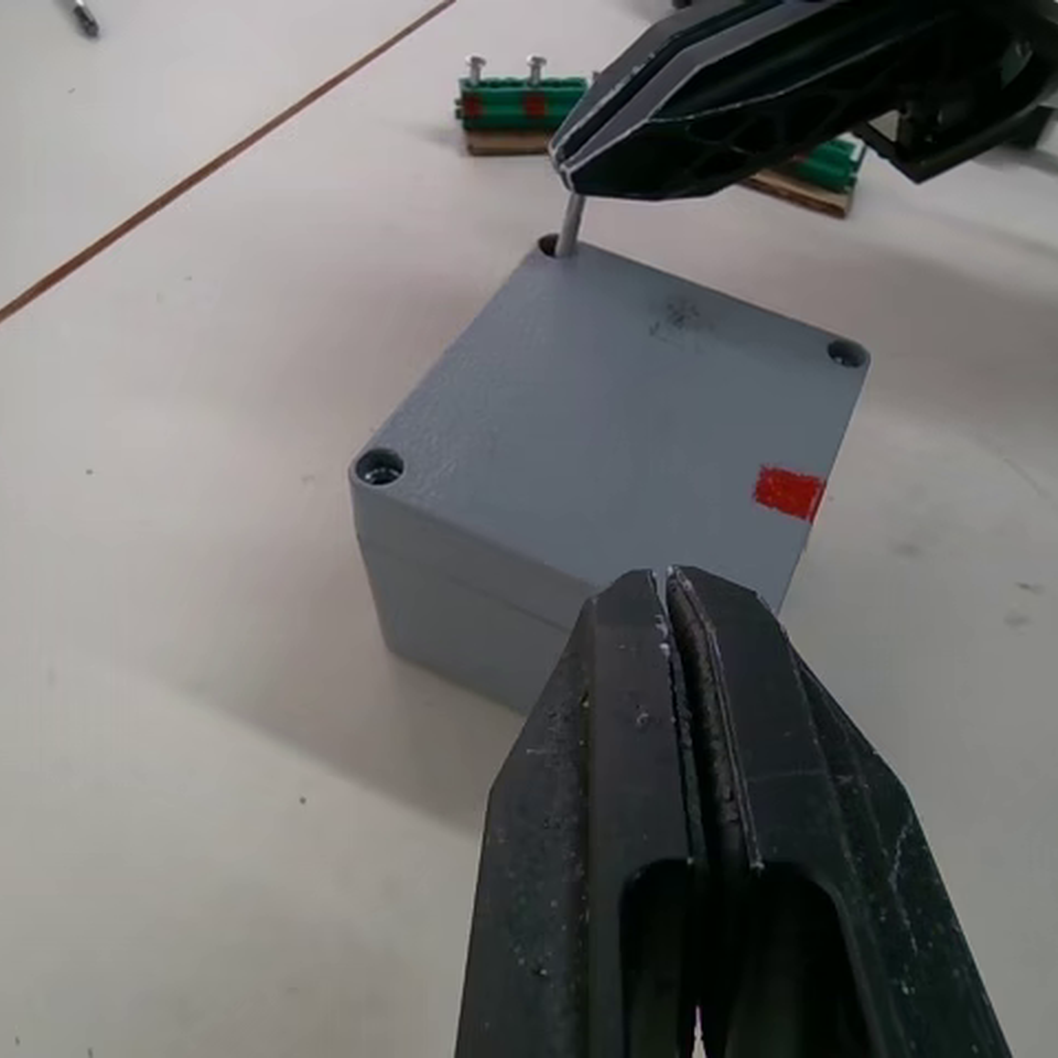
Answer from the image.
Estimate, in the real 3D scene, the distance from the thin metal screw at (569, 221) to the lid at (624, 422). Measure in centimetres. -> 4.8
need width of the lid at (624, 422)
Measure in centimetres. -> 7.1
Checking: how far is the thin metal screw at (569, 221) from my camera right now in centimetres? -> 17.3
